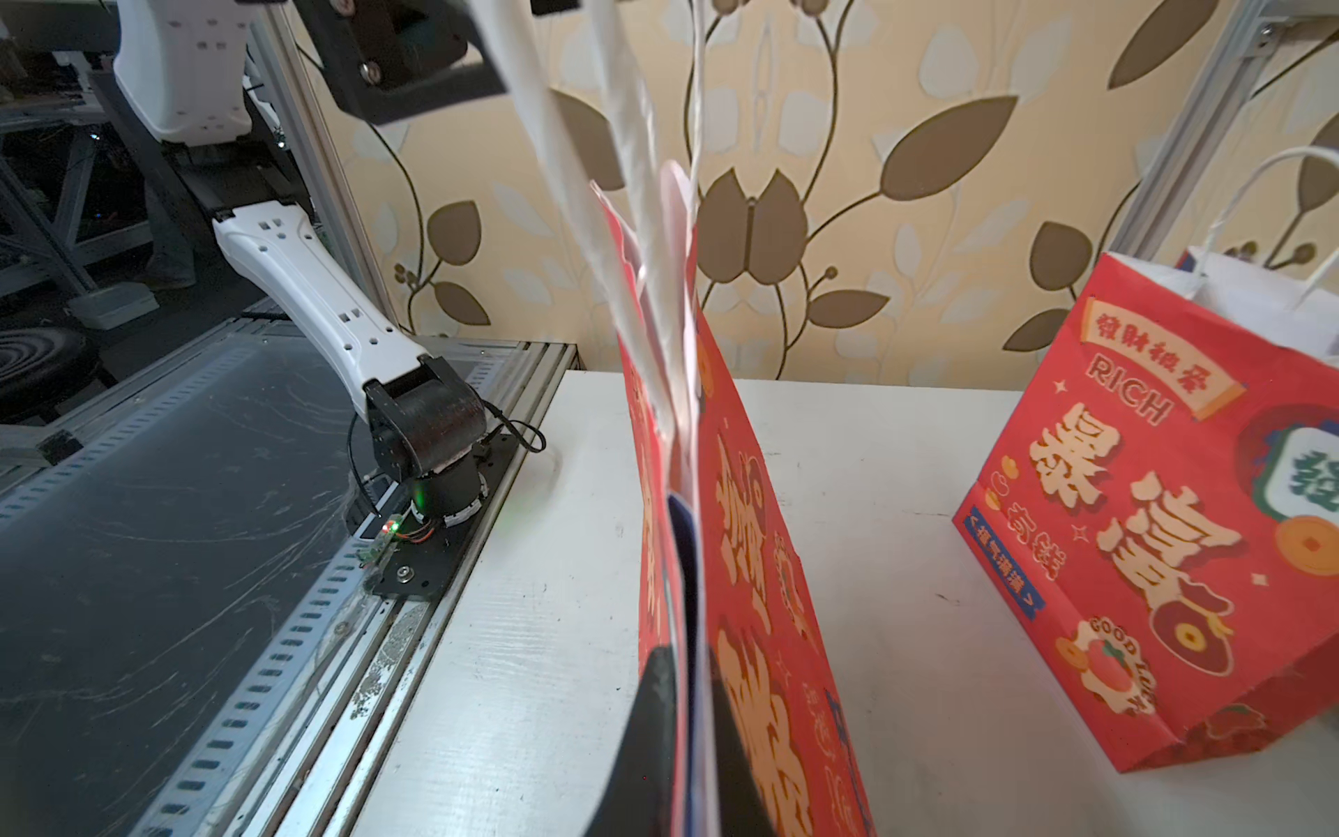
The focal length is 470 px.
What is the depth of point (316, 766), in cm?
31.6
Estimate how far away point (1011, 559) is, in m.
0.399
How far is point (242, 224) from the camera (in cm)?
36.8
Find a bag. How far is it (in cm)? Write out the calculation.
Pixel: (1146, 518)
Edge pixels: (1147, 263), (1147, 767)
Size in the image = 767 - 263 = 504 px
True size ≈ 30.5 cm
Depth = focal length × true size / size in the image = 470 × 30.5 / 504 = 28.4 cm
